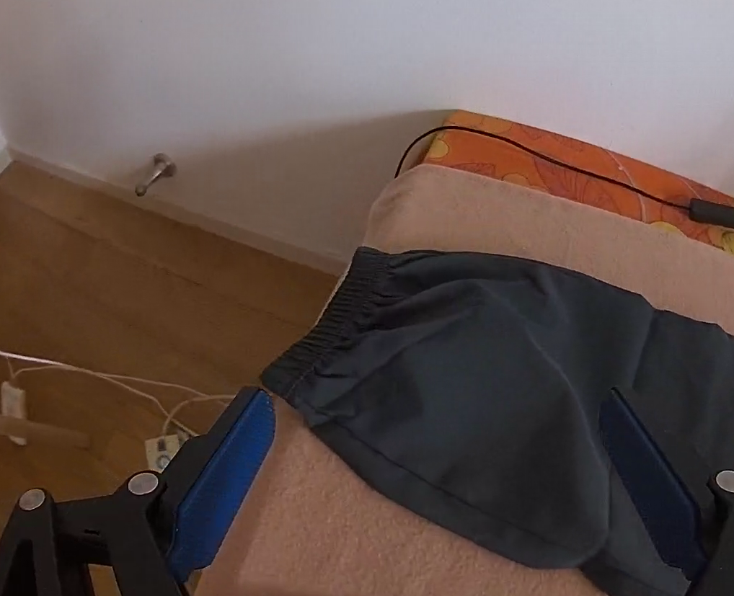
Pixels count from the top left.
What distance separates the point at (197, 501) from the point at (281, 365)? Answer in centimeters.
Approximately 16.9 centimeters

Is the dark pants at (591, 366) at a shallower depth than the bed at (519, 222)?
Yes

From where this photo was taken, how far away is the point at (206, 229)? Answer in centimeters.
Approximately 77.0 centimeters

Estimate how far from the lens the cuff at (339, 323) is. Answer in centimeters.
Approximately 25.4 centimeters

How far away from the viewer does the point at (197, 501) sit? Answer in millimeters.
Approximately 74 millimeters

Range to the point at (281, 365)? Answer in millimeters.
Approximately 242 millimeters

